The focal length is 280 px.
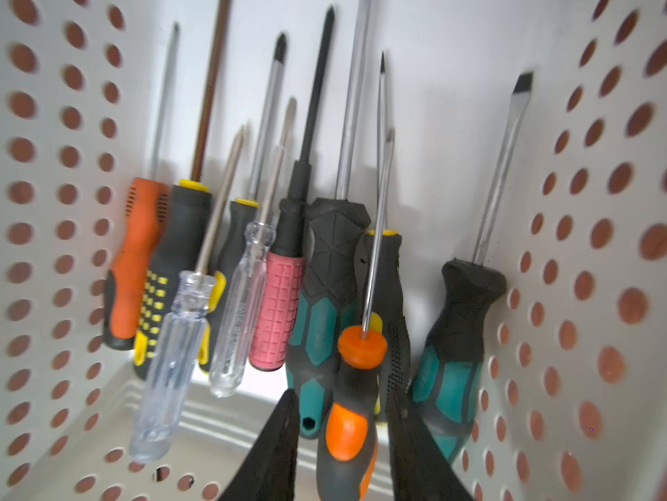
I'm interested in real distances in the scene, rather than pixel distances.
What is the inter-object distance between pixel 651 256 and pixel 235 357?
0.141 m

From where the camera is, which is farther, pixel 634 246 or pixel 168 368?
pixel 168 368

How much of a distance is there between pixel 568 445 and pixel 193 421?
7.38 inches

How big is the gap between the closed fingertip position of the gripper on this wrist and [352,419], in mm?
23

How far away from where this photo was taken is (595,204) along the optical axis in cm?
8.1

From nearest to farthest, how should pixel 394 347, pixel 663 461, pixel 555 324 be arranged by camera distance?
pixel 663 461
pixel 555 324
pixel 394 347

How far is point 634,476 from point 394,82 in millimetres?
142

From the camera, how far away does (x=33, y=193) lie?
114 mm

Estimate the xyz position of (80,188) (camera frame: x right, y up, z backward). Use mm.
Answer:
(-113, 26, -130)

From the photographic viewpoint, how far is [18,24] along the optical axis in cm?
9.9

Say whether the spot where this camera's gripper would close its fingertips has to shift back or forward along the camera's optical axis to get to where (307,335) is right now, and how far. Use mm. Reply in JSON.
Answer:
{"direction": "forward", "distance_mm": 30}

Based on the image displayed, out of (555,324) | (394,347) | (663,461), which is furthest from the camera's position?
(394,347)

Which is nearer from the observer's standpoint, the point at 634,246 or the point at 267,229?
the point at 634,246

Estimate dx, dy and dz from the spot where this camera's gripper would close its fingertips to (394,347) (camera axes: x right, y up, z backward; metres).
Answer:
(0.025, 0.008, -0.031)

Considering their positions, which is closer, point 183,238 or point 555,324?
point 555,324

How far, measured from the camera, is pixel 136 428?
122 mm

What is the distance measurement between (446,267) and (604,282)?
2.19 inches

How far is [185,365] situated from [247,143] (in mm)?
103

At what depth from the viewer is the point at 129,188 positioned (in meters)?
0.146

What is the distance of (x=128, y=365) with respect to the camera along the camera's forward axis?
0.585ft

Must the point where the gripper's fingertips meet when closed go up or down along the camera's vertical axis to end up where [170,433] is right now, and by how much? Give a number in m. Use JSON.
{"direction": "down", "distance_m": 0.025}

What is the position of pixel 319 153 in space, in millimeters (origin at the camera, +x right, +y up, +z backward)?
(-7, 45, -139)

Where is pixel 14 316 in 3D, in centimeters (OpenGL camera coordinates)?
(-12.8, -2.5, -11.9)

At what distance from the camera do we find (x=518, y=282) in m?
0.113

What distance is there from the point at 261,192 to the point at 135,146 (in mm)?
69

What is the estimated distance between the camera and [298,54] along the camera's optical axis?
133 mm

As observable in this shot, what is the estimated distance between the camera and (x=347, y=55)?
12.9 centimetres
